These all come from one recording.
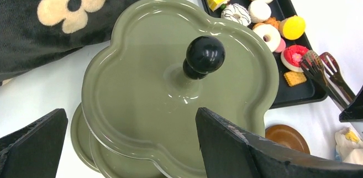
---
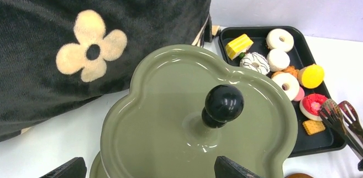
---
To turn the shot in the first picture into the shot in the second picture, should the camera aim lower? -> No
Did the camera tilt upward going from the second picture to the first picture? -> No
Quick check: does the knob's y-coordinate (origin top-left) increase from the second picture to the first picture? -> No
